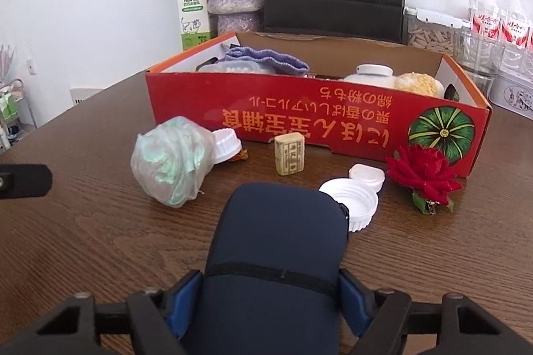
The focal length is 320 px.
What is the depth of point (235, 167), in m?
0.275
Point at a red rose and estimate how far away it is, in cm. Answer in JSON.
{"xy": [423, 170], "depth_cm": 21.2}
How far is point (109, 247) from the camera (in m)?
0.203
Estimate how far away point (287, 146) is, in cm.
24.6
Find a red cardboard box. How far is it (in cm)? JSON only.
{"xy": [310, 115], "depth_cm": 26.7}
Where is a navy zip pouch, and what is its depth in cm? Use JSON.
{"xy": [276, 234], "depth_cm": 13.6}
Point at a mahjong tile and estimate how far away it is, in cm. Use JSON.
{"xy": [289, 153], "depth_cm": 25.1}
